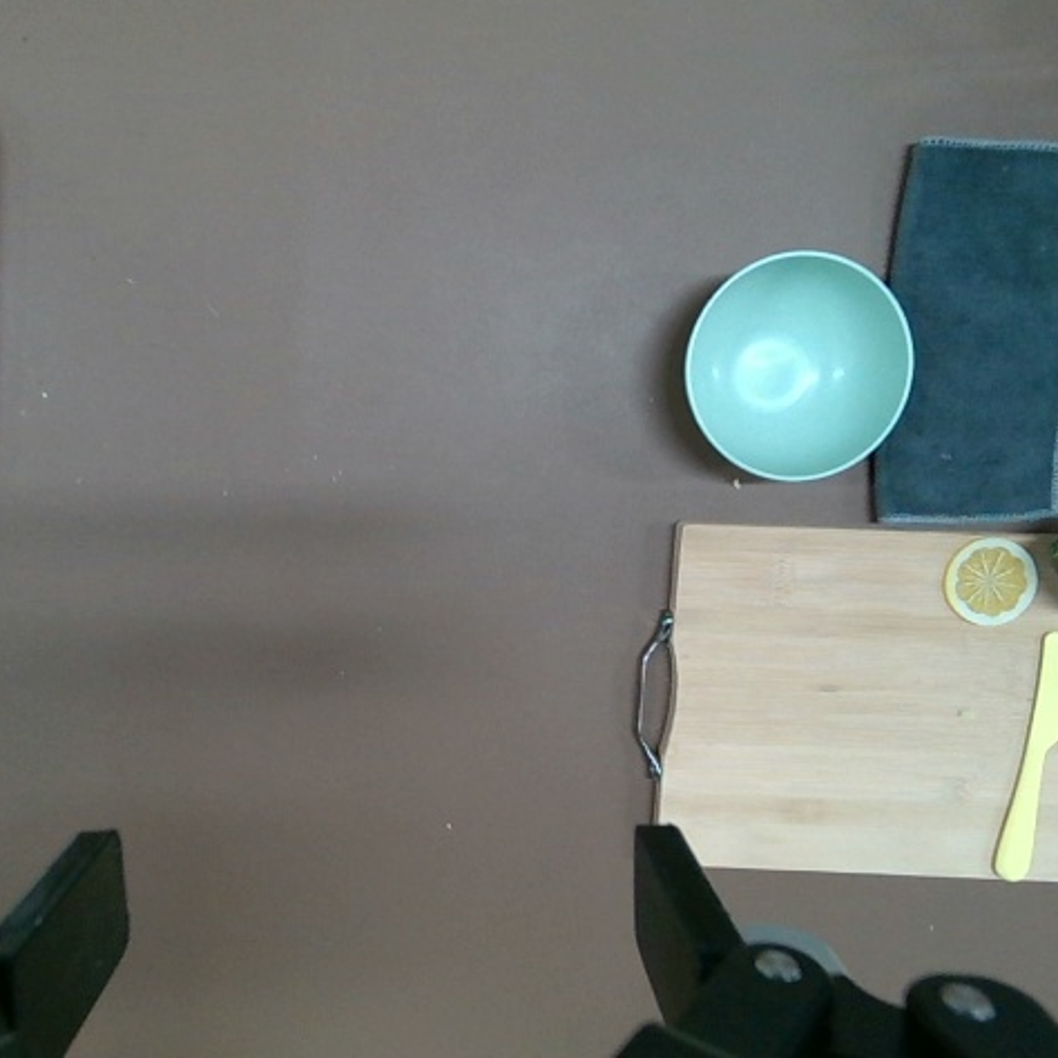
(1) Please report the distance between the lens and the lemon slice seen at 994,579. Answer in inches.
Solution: roughly 22.0 in
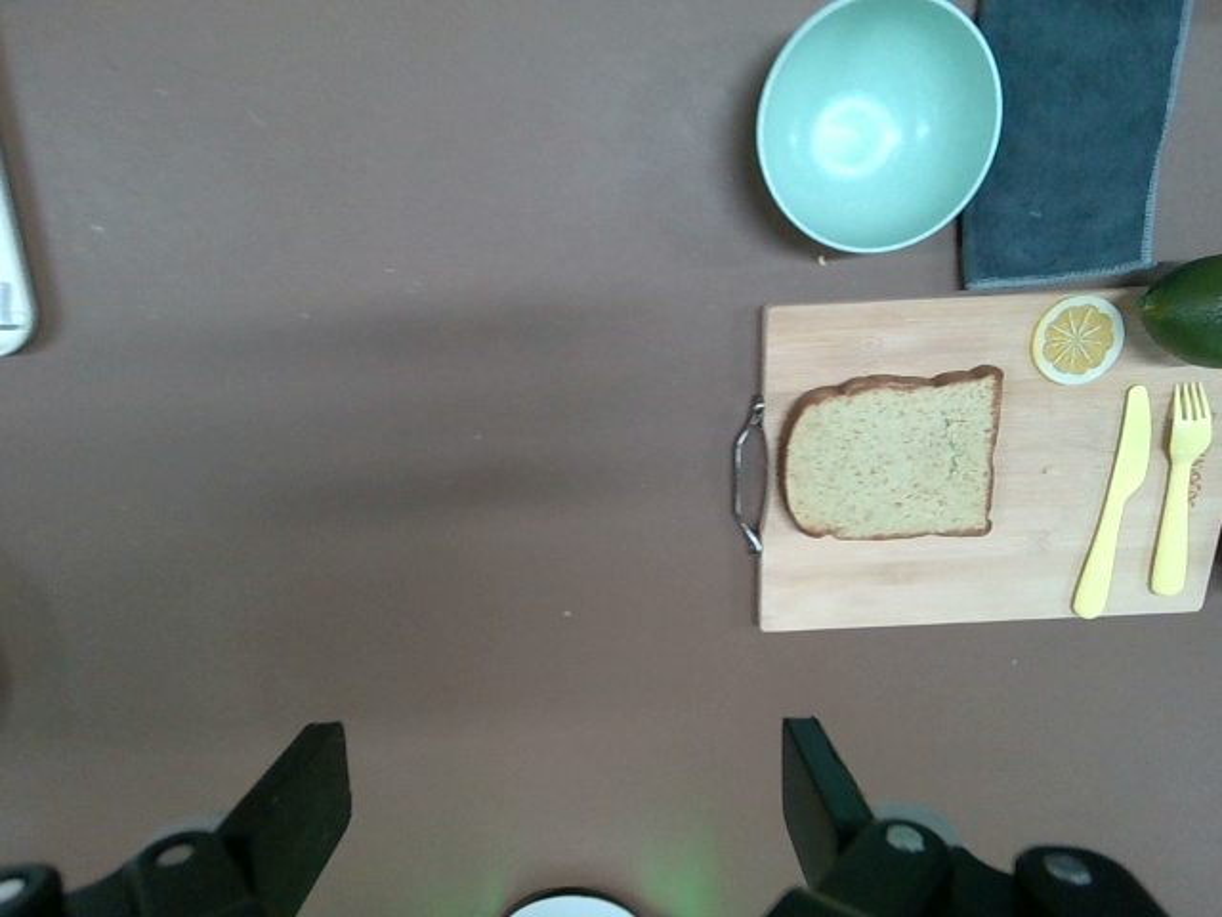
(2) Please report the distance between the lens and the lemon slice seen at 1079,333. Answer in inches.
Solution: roughly 18.8 in
